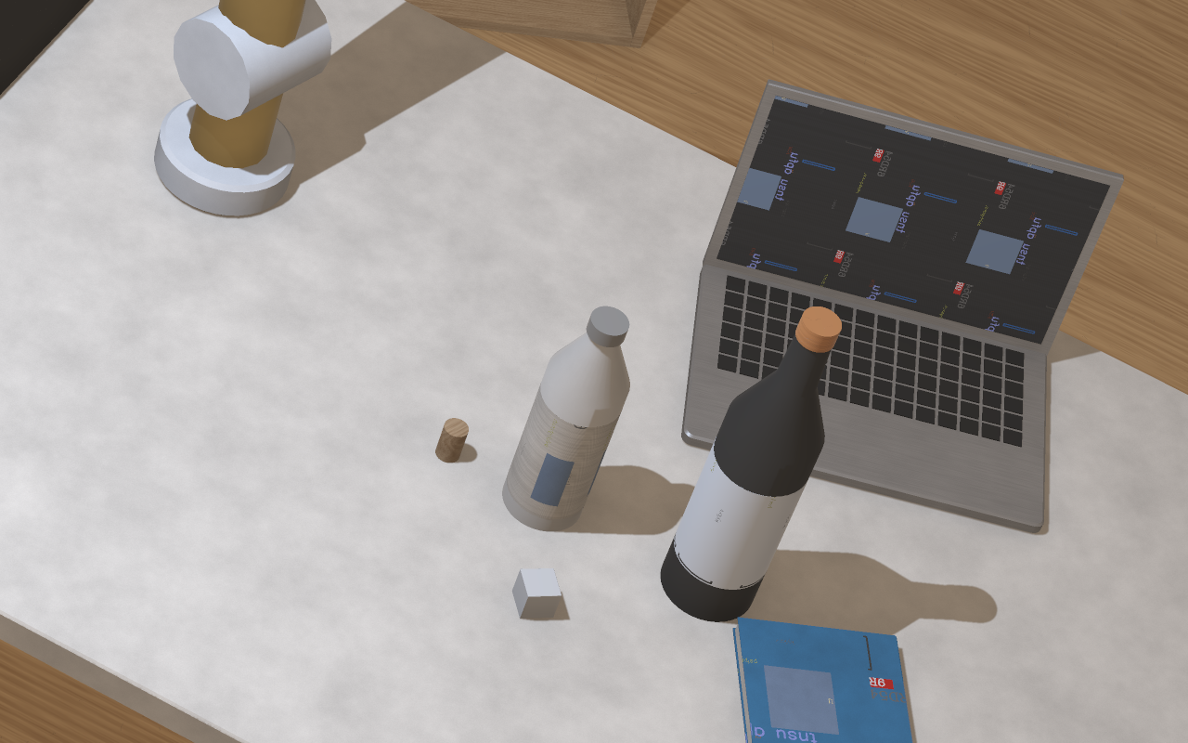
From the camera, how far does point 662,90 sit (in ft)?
14.943

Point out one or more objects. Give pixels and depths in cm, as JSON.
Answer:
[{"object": "cube", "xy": [536, 593], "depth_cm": 276.5}]

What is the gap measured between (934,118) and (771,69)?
8.54 inches

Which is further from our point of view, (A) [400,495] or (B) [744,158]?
(B) [744,158]

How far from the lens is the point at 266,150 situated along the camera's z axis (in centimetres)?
299.7

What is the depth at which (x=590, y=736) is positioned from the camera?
8.920ft

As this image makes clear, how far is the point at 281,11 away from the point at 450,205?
0.277 meters

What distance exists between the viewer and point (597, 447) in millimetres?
2785

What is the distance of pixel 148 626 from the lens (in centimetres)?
268.2

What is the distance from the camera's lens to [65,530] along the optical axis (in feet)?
8.934

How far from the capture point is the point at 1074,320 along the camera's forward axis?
446.1cm

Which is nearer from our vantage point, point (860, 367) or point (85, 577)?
point (85, 577)

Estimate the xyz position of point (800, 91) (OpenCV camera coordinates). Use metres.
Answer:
(0.168, -0.228, 2.979)

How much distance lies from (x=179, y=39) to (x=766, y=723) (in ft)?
2.353

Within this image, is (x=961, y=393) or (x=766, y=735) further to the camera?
(x=961, y=393)

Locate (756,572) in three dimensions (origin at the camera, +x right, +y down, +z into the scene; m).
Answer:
(0.124, 0.154, 2.797)

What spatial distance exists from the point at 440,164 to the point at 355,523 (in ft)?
1.377

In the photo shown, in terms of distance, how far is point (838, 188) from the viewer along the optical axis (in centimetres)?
303.0
